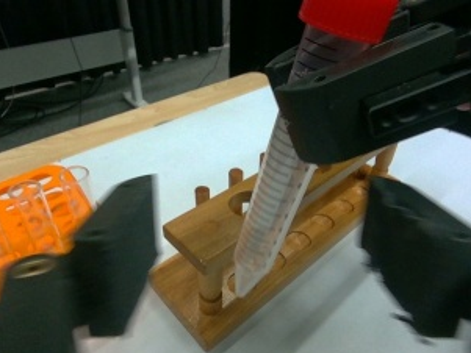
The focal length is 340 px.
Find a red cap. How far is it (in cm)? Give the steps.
Position in the image: (354, 19)
Edge pixels: (305, 21), (388, 21)
Span in the image = 388 - 305 = 83 px
True span ~ 1.9 cm
Distance = focal length * true span / span in the image = 340 * 1.9 / 83 = 7.8 cm
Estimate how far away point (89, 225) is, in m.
0.069
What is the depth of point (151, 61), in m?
2.263
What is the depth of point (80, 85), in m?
2.056
